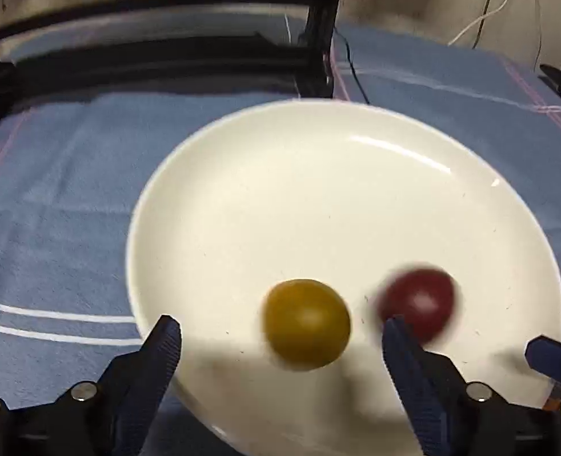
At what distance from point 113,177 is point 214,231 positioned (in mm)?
96

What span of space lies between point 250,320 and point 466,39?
1.110m

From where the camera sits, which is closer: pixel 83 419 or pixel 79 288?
pixel 83 419

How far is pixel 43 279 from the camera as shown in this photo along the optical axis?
0.172m

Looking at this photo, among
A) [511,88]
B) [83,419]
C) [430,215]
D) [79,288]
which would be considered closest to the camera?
[83,419]

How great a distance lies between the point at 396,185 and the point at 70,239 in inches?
8.82

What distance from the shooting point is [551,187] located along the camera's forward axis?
0.278 metres

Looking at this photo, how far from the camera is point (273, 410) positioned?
5.40 inches

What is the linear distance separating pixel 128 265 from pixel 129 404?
88 millimetres

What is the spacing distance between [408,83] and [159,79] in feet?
0.909

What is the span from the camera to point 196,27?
407 millimetres

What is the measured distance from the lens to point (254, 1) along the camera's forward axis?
24.3 centimetres

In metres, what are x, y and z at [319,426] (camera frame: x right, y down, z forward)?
(0.017, 0.086, 0.135)

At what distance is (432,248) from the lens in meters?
0.210

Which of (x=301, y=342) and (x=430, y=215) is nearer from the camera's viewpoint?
(x=301, y=342)

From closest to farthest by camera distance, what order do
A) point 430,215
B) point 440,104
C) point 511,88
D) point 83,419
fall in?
point 83,419, point 430,215, point 440,104, point 511,88

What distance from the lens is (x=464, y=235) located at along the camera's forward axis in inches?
8.61

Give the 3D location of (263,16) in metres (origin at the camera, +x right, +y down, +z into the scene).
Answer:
(-0.025, -0.303, 0.439)

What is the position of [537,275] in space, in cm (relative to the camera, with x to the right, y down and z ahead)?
(16.6, 3.0, 18.1)

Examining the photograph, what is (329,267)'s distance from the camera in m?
0.195

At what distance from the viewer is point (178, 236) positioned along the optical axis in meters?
0.185

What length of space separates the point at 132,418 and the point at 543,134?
495 mm

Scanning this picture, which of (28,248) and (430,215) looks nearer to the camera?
(28,248)
